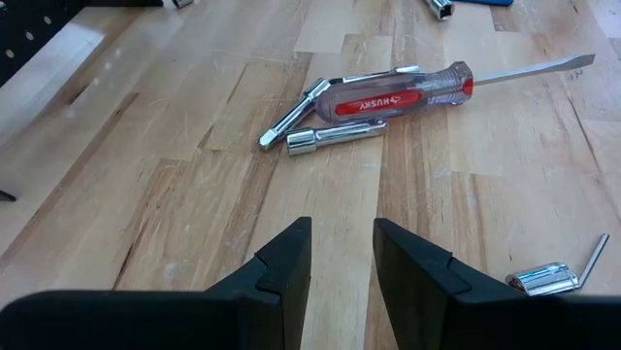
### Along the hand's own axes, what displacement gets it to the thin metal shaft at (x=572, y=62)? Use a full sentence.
The gripper should go 19.1 cm to the right, 5.7 cm up and 16.2 cm forward.

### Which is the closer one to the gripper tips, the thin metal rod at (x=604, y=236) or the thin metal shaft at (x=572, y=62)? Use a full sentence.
Measured against the thin metal rod at (x=604, y=236) and the thin metal shaft at (x=572, y=62), the gripper tips sit closer to the thin metal rod.

